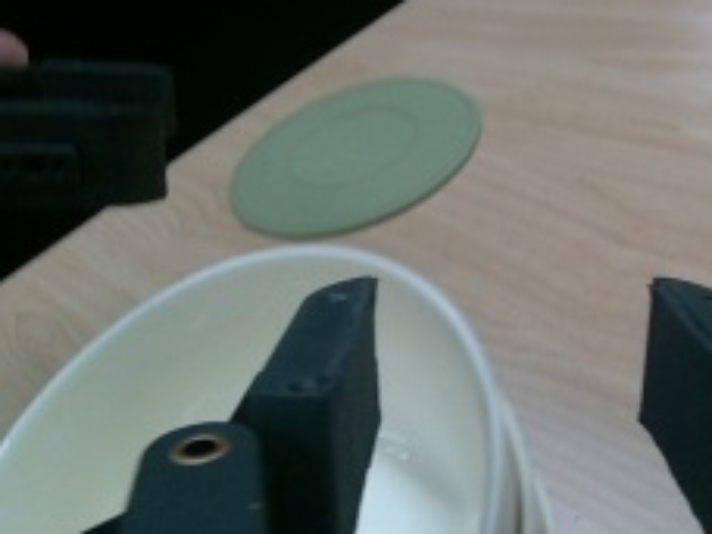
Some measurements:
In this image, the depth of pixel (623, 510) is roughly 8.1 inches.
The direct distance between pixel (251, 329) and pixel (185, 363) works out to 0.8 inches.
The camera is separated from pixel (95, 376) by 7.0 inches.
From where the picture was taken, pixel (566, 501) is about 8.5 inches away.
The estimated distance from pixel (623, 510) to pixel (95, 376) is 6.3 inches.
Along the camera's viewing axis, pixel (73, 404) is 6.9 inches out.
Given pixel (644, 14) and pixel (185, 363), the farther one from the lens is pixel (644, 14).
